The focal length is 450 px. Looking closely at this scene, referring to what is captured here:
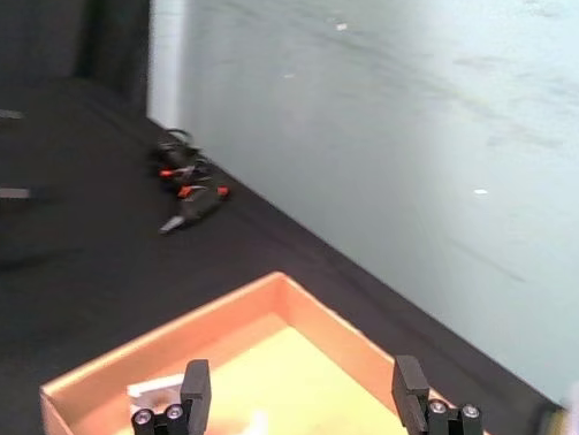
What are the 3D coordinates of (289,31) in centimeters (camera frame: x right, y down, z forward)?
(-0.1, -33.9, 82.6)

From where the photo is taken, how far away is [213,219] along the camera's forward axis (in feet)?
1.643

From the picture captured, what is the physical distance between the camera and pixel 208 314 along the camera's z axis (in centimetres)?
33.1

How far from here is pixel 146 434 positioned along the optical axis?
0.416ft

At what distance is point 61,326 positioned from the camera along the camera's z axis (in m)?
0.329

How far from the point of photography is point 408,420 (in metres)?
0.145

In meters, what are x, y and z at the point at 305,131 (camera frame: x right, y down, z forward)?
(0.029, -0.161, 0.854)

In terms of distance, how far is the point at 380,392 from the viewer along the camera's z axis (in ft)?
1.137

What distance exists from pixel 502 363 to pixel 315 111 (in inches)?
20.32

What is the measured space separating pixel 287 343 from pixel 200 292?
89mm

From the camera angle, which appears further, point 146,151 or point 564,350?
point 564,350

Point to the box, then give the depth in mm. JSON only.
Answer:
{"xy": [165, 346], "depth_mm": 307}

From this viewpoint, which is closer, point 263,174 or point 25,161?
point 25,161

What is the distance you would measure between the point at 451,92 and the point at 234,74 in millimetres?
467

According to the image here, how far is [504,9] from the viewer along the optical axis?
23.25 inches

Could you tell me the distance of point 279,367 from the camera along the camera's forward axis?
35.0 cm

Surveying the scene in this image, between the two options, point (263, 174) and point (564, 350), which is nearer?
point (564, 350)

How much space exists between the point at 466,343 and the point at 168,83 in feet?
2.898
